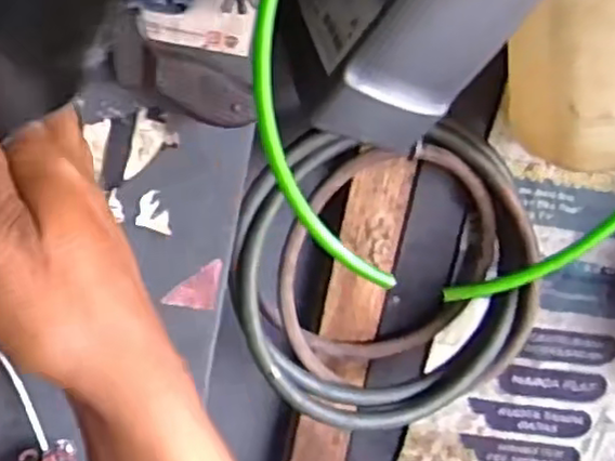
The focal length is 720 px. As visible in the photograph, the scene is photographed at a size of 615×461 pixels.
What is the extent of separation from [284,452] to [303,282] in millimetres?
197

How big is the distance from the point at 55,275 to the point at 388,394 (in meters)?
0.509

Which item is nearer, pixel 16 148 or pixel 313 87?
pixel 16 148

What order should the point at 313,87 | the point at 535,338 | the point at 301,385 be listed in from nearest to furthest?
the point at 313,87
the point at 301,385
the point at 535,338

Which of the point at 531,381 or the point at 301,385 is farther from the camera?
the point at 531,381

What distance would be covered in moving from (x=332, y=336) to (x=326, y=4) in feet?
1.162

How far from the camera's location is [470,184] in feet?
2.302

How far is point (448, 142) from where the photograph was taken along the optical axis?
67.3 cm

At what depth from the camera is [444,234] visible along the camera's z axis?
2.454 ft

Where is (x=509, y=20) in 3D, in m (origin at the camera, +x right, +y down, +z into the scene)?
(0.134, -0.145, 0.509)

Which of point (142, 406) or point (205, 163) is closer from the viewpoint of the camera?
point (142, 406)

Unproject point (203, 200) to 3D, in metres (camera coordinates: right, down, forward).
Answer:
(-0.085, -0.024, 0.571)

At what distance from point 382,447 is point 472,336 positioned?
0.541ft

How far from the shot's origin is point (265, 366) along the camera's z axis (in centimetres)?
66.6

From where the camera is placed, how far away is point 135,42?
19.20 inches

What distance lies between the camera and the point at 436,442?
833 millimetres

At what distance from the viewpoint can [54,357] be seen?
0.244 meters

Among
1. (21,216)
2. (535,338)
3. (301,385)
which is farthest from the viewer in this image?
(535,338)

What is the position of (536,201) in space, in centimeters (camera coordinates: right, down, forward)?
(21.5, -3.1, 74.9)

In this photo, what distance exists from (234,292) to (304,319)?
143 millimetres

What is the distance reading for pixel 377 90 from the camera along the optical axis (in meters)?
0.522

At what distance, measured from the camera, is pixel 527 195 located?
0.741 metres

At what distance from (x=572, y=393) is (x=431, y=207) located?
246 millimetres
